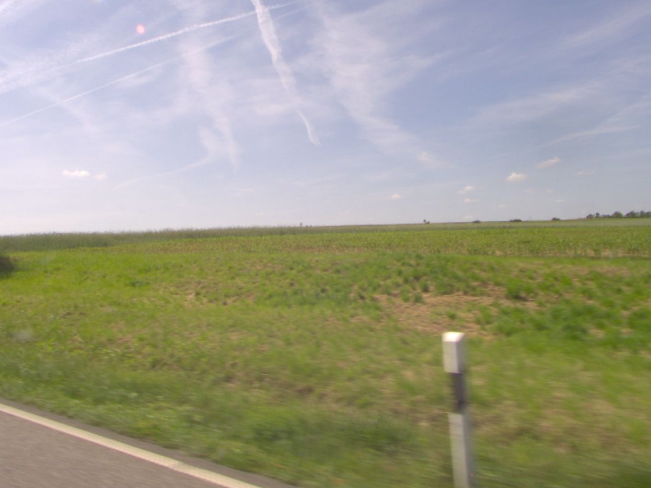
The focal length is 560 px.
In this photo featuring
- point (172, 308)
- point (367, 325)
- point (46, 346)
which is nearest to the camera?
point (46, 346)

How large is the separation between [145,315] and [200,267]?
7185 millimetres

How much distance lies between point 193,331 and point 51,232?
3951 centimetres

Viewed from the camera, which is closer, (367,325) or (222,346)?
(222,346)

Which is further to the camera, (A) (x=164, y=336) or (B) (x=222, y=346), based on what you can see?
(A) (x=164, y=336)

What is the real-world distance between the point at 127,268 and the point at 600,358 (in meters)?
15.3

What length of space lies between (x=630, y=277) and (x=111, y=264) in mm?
16332

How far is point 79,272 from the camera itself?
18.1 metres

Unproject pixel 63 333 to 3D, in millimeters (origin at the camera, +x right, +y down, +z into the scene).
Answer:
(-4716, 1557, 9865)

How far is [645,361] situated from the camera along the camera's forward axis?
337 inches

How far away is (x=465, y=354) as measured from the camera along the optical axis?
7.65 meters

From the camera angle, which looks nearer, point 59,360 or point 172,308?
point 59,360

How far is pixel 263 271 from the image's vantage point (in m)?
17.2

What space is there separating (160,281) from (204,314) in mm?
5531

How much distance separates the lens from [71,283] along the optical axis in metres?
16.3

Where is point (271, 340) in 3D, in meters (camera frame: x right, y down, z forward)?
(-0.85, 1.44, 8.62)

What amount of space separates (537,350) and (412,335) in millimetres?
2133

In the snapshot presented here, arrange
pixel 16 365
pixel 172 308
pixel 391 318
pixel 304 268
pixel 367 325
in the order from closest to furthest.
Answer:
pixel 16 365
pixel 367 325
pixel 391 318
pixel 172 308
pixel 304 268

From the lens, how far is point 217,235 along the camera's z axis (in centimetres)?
4875

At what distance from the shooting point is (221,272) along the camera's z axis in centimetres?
1748

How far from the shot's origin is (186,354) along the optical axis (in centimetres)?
809

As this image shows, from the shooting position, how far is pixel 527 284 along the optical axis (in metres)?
15.0

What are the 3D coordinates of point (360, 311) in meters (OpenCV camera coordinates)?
(0.77, 1.46, 12.45)
